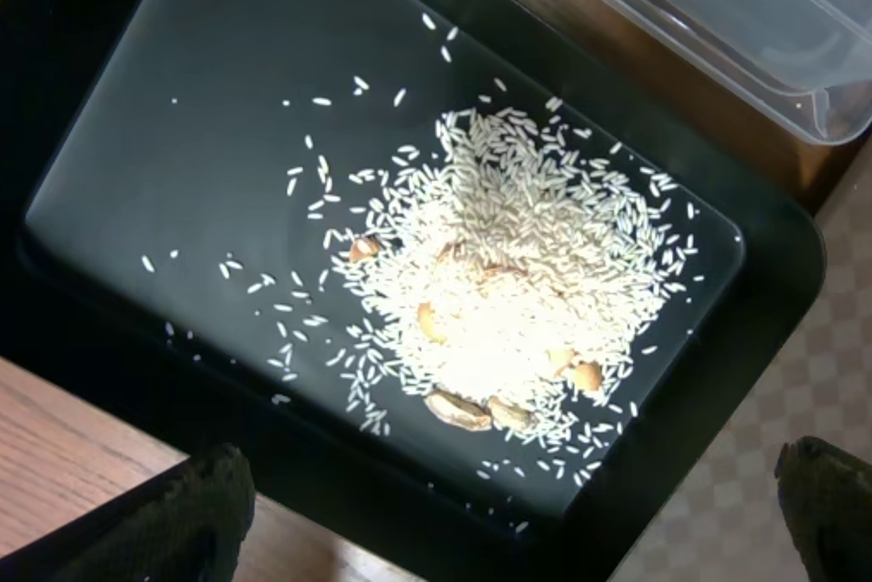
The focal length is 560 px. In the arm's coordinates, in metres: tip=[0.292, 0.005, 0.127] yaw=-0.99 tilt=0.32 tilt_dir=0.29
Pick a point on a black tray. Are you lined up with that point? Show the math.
Black tray: at (219, 50)
Spot straight below the gripper: (478, 309)
Offset right in the image ≈ -0.095 m
Offset up in the image ≈ 0.097 m
Image right, in the arm's axes = (cos(yaw), sin(yaw)) = (cos(-0.99), sin(-0.99)) = (0.549, -0.836)
Image up, in the arm's axes = (-sin(yaw), cos(yaw)) = (0.836, 0.549)
Move = offset right * image right + offset up * image up = -0.095 * (0.549, -0.836) + 0.097 * (0.836, 0.549) = (0.029, 0.133) m
Target = tip + move = (0.292, 0.005) + (0.029, 0.133) = (0.321, 0.138) m
Length of the move = sqrt(0.029^2 + 0.133^2) = 0.136 m
Lined up (within 0.02 m)? 0.136 >= 0.02, so no
